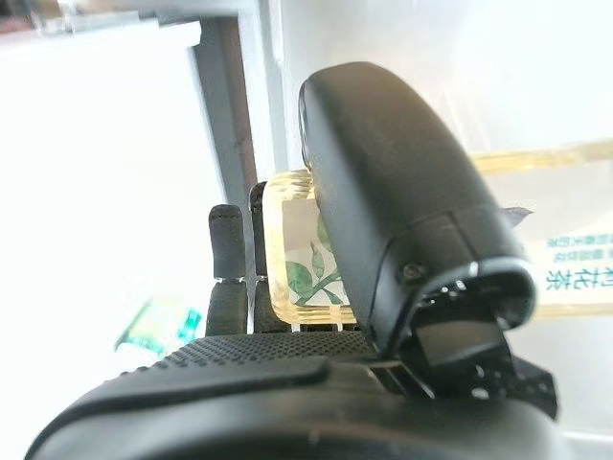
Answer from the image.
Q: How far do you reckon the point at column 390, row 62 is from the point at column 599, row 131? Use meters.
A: 0.196 m
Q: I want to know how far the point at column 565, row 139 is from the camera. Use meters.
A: 0.267 m
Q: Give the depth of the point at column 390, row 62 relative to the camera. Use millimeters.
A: 258 mm
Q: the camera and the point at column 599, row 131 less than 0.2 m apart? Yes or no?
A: No
